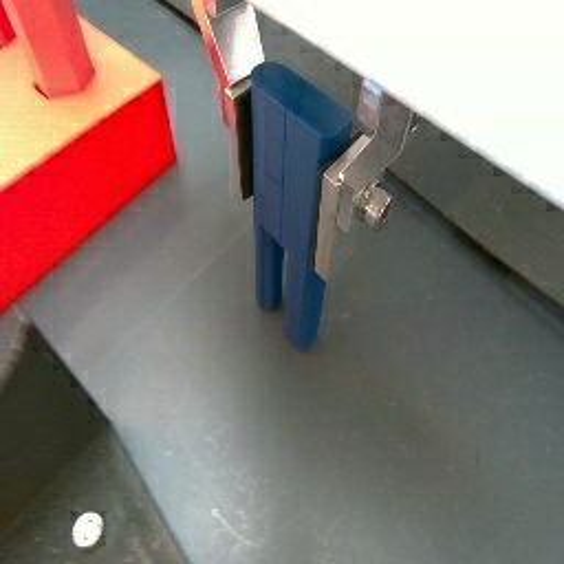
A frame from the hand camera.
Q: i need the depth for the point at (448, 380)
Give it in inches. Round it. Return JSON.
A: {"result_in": 7}
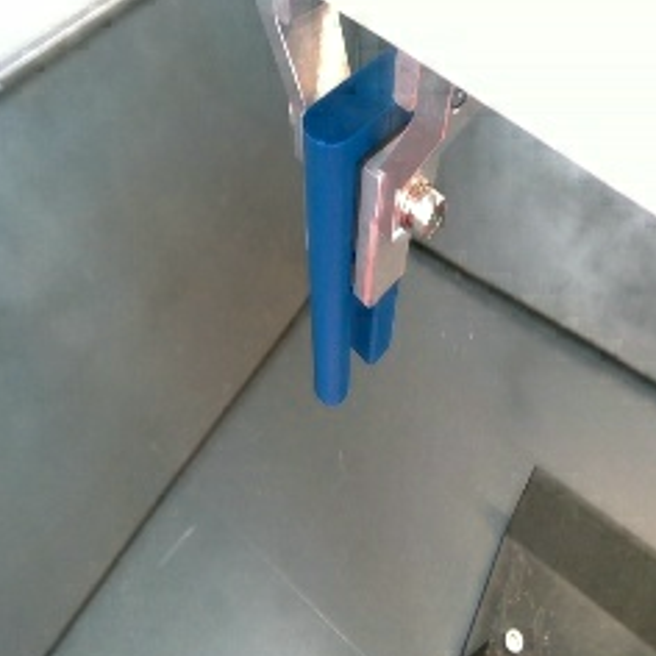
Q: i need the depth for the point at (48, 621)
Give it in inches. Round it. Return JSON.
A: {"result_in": 10}
